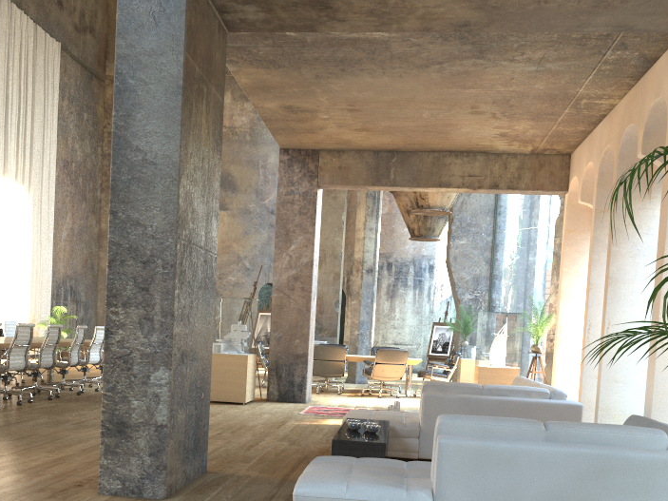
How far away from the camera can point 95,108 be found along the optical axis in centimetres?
2692

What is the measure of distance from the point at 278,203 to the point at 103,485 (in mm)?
8247

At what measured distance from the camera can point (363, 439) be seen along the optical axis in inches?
225

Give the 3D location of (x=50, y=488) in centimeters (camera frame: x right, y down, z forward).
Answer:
(-183, 152, 513)

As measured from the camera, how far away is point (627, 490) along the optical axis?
153 inches

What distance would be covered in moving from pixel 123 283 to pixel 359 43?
414 cm

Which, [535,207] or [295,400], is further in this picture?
[535,207]

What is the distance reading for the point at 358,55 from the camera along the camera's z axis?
8.72 metres

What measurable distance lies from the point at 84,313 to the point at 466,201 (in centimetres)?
1308

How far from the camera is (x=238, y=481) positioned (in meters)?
5.78

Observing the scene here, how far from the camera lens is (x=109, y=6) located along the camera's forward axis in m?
28.0

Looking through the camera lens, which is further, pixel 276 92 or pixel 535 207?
pixel 535 207

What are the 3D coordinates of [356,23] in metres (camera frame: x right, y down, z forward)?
(0.15, -1.56, 6.18)

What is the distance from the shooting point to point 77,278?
25.4 m

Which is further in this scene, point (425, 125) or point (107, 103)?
point (107, 103)

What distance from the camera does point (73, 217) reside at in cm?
2513

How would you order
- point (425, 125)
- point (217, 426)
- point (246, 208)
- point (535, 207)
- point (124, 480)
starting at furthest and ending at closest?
point (535, 207) → point (246, 208) → point (425, 125) → point (217, 426) → point (124, 480)

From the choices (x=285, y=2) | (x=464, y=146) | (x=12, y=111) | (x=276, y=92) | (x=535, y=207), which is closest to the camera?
(x=285, y=2)

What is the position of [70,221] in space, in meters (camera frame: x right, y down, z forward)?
(-7.85, -0.89, 24.92)

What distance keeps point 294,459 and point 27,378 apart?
30.0ft

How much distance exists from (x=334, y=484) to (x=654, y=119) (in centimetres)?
617

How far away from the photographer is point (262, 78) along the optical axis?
9569mm

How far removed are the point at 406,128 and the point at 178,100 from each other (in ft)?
21.7
